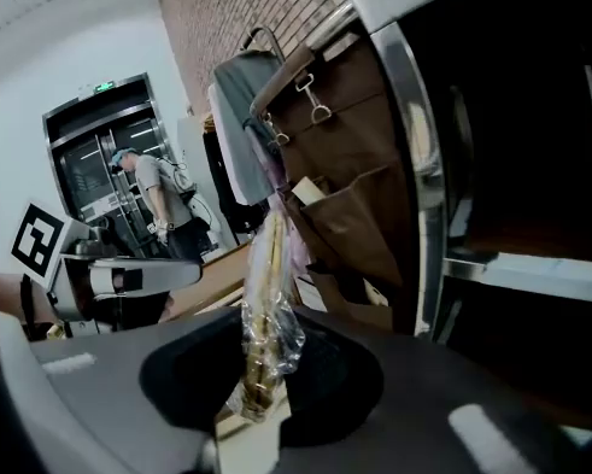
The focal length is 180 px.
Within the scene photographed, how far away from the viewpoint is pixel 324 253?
0.376 m

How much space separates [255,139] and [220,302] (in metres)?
0.524

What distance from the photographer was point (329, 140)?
23.5cm

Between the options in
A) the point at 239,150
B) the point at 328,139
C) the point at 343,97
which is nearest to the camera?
the point at 343,97

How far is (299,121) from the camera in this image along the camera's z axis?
9.70 inches

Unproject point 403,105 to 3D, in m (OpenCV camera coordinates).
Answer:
(0.098, -0.110, 0.127)

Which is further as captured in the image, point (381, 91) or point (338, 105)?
point (338, 105)

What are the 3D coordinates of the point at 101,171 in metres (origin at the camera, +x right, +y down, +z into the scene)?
(-2.982, -0.943, 1.763)

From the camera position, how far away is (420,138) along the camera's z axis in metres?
0.131

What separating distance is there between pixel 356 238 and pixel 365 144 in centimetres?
11.5

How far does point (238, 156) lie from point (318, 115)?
0.406m

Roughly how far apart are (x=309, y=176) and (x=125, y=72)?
3812 mm

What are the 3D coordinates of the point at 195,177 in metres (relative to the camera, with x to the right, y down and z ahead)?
(-1.144, -0.671, 1.825)

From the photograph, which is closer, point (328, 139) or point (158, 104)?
point (328, 139)

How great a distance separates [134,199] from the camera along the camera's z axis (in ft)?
7.127

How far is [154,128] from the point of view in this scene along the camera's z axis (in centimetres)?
212.6

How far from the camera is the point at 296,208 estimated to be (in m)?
0.276

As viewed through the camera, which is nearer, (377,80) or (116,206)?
(377,80)

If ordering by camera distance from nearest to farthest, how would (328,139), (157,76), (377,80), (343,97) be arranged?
(377,80), (343,97), (328,139), (157,76)

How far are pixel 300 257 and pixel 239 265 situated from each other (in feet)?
0.721

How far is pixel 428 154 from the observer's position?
0.133m

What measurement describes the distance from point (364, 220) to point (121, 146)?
3.546 m

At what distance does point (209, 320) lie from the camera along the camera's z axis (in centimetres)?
7.9
